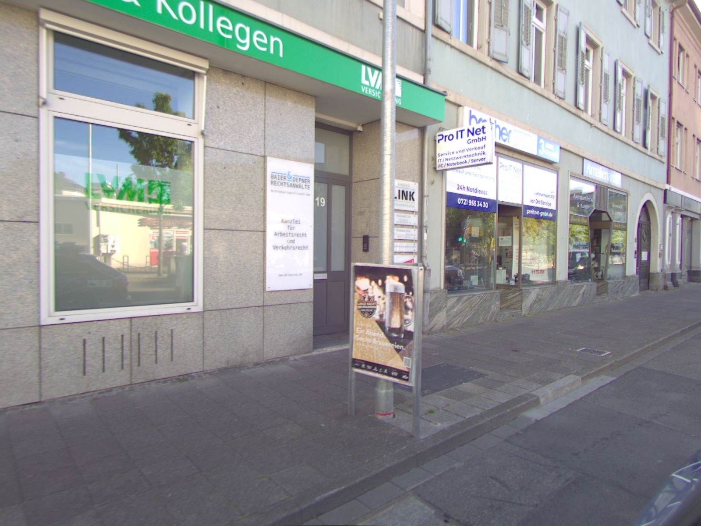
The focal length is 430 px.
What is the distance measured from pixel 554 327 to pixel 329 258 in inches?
167

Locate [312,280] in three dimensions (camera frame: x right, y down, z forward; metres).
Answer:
(-0.50, 0.22, 5.66)

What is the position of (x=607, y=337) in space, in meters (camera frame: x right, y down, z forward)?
(4.10, 1.15, 7.13)

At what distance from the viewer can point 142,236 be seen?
168 inches

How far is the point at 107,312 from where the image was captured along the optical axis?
13.3 feet

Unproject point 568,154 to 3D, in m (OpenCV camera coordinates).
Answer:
(5.43, -2.62, 11.00)

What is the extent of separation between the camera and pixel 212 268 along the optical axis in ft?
15.6

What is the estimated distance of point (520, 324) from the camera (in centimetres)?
812

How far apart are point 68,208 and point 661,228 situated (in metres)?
19.4

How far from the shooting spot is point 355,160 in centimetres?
704

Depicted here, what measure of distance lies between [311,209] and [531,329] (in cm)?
432

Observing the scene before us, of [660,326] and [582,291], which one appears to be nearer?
[660,326]

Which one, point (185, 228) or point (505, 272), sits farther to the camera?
point (505, 272)

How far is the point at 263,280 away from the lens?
5204mm

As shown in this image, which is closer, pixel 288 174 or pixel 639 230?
pixel 288 174

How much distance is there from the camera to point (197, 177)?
4.62 metres

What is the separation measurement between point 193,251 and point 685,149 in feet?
72.5

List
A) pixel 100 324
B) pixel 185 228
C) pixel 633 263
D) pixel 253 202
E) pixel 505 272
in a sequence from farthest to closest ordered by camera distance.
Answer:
pixel 633 263, pixel 505 272, pixel 253 202, pixel 185 228, pixel 100 324

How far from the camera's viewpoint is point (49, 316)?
3749 millimetres

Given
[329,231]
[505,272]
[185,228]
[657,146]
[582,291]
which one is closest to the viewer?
[185,228]

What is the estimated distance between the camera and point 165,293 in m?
4.44

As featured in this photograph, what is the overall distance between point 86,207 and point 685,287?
2026 cm

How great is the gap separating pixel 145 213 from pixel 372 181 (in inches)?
140
